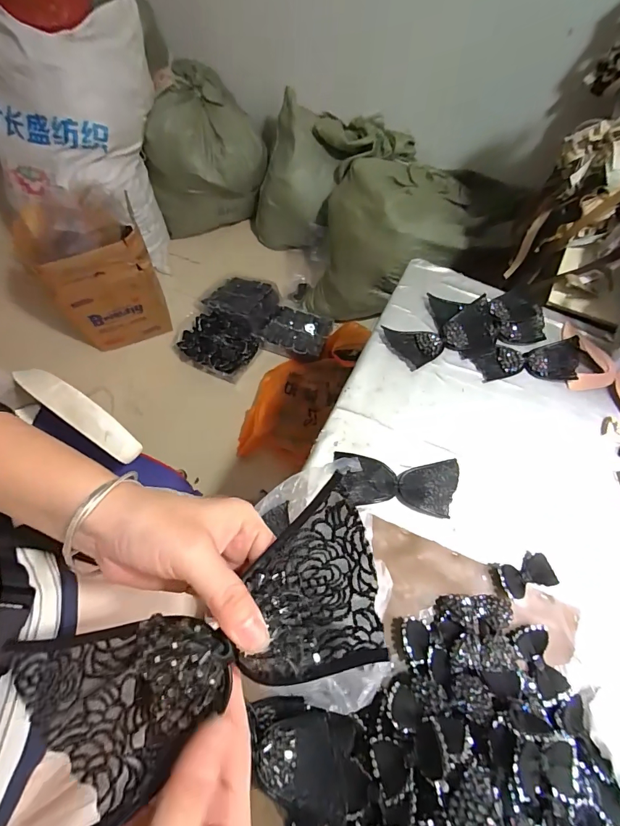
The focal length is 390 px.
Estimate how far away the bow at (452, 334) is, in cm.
72.8
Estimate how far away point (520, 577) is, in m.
0.570
